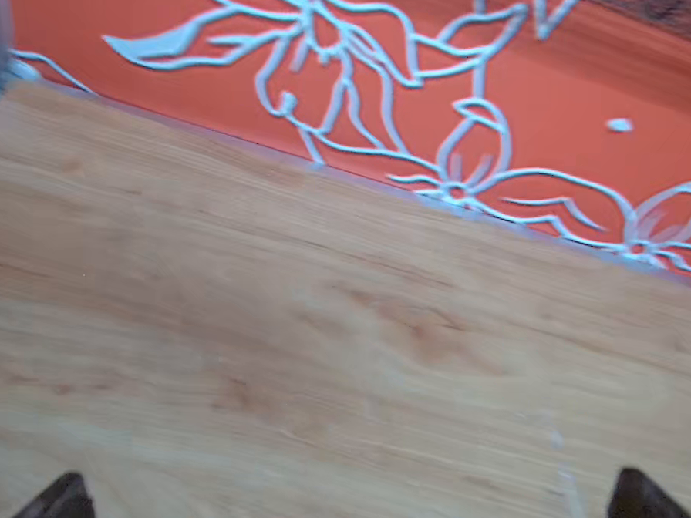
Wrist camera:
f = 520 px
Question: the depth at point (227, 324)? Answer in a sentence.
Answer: Looking through the camera, point (227, 324) is about 0.409 m away.

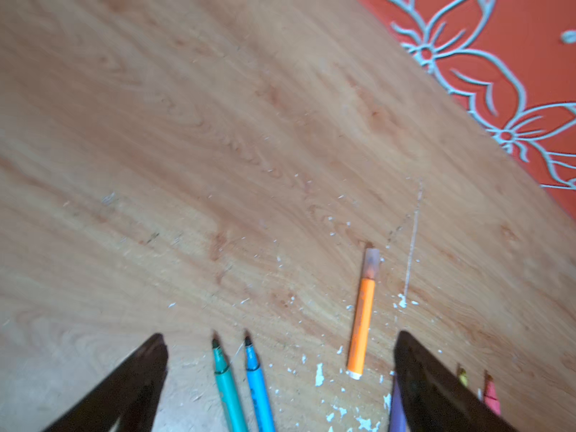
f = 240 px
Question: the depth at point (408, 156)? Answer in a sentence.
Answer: Looking through the camera, point (408, 156) is about 0.375 m away.

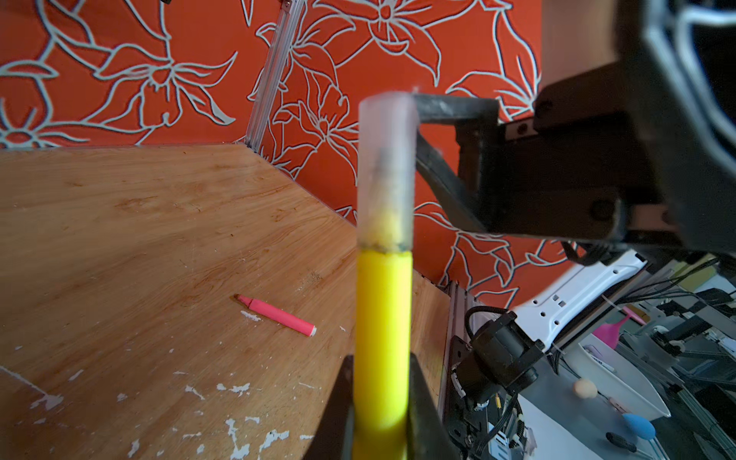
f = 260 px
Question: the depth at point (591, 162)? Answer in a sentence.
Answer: Looking through the camera, point (591, 162) is about 0.111 m away.

